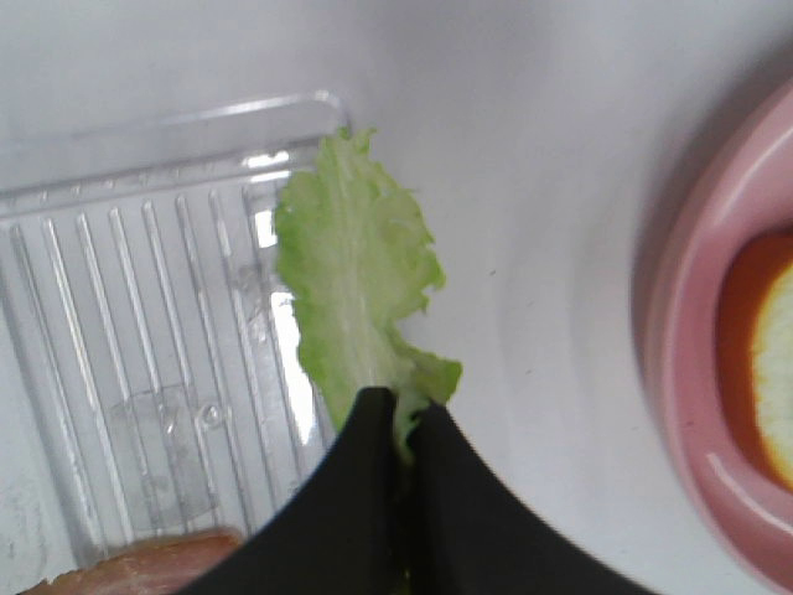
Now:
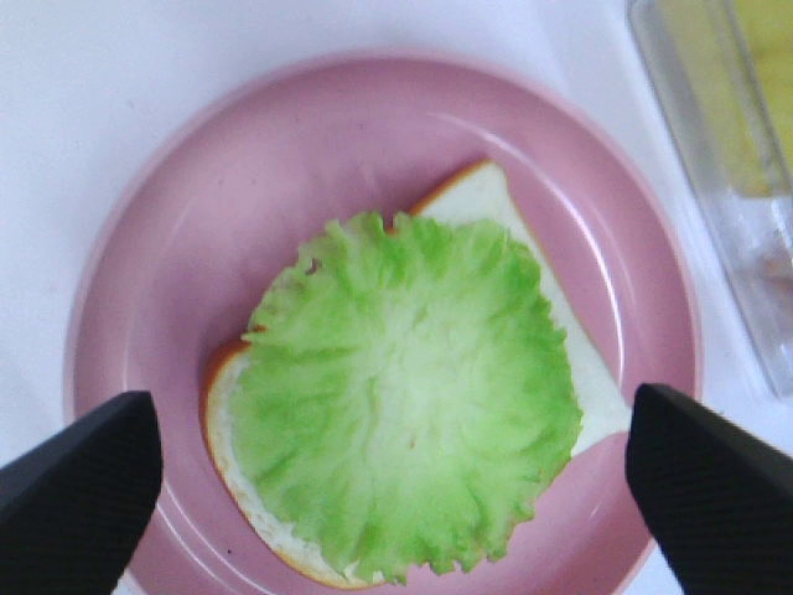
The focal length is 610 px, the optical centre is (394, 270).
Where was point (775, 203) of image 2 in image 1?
out of view
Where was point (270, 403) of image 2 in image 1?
out of view
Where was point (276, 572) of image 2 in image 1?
[727, 455]
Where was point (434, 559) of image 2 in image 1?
out of view
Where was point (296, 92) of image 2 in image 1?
out of view
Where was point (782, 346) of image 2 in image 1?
out of view
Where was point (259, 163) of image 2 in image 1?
out of view
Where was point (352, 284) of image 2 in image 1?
out of view
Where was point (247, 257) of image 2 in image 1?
out of view
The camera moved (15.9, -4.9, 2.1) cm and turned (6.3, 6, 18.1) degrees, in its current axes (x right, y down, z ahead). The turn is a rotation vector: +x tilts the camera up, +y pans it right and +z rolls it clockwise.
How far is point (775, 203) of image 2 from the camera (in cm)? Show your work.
Match in image 1: out of view, so can't triangulate
Depth by eye ≈ 21.0 cm
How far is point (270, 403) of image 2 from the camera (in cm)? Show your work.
Match in image 1: out of view, so can't triangulate
Depth by eye ≈ 19.1 cm
